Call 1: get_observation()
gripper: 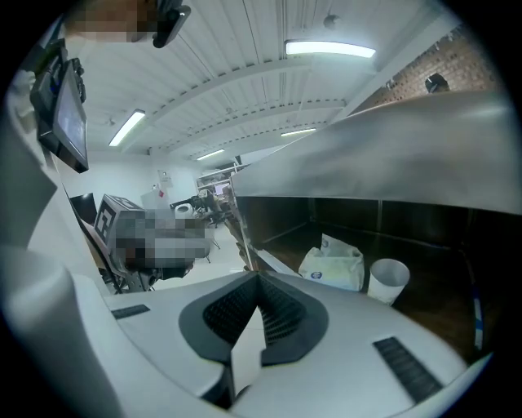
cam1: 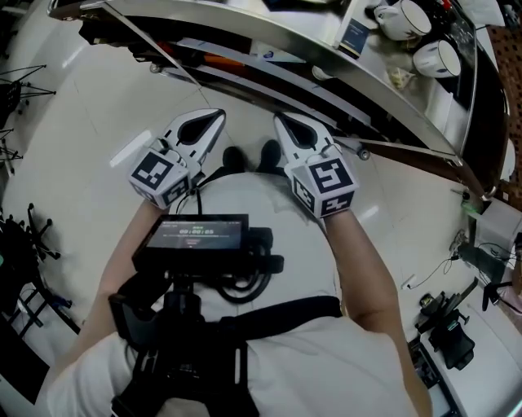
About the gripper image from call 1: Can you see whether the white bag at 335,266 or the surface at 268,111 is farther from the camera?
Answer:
It would be the surface at 268,111.
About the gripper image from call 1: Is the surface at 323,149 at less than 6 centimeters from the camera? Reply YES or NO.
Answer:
NO
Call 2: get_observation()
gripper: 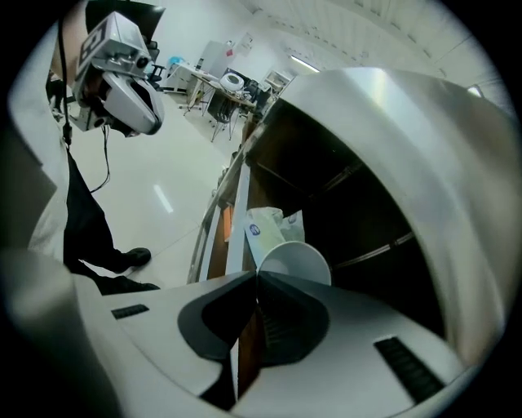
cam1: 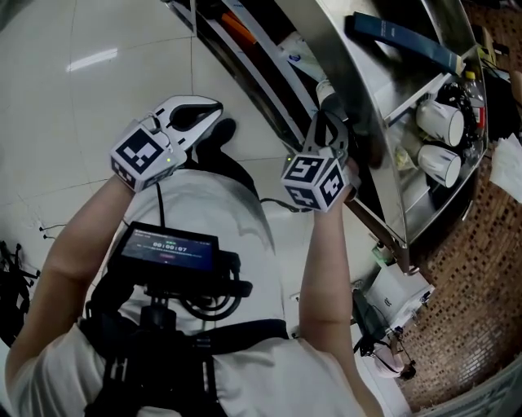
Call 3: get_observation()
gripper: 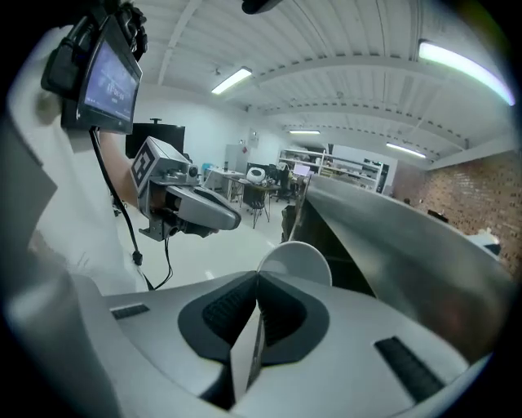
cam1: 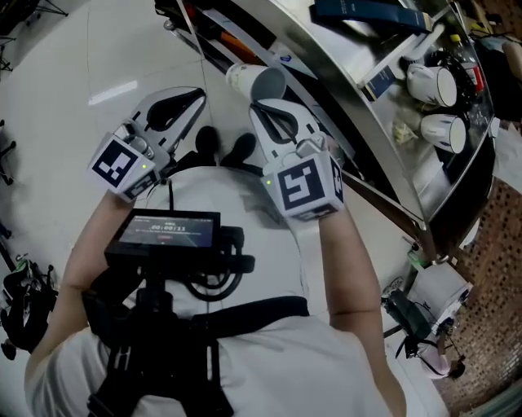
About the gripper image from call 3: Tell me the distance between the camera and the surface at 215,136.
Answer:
285 centimeters, roughly.
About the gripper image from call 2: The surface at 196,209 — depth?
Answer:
I'd say 104 centimeters.
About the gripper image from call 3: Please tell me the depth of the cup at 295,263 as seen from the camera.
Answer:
The cup at 295,263 sits about 13 centimeters away.
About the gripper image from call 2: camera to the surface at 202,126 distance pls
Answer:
Close to 180 centimeters.
